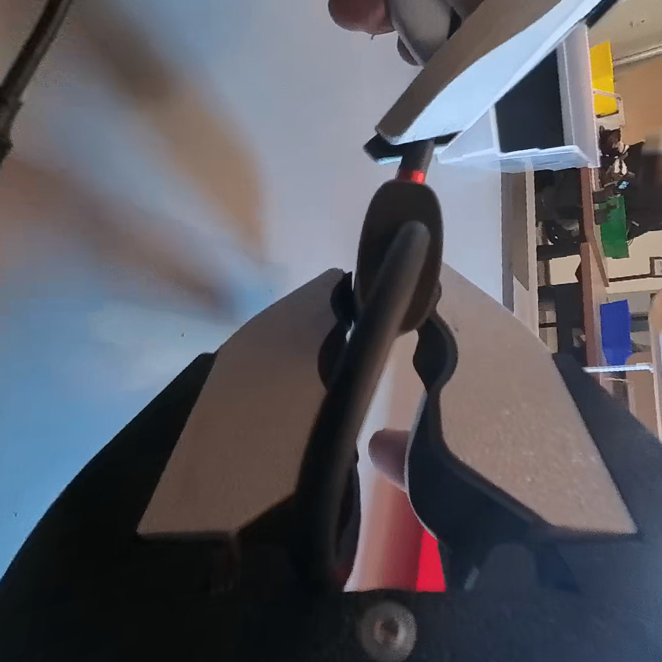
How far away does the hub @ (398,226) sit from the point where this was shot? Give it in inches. 3.5 inches
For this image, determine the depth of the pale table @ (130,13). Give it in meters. 0.147 meters
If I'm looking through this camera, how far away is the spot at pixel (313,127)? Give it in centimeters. 22.2 centimeters
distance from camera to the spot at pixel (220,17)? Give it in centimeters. 17.7 centimeters
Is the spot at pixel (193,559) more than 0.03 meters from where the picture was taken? yes
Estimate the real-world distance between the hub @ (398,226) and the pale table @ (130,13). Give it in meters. 0.122 meters
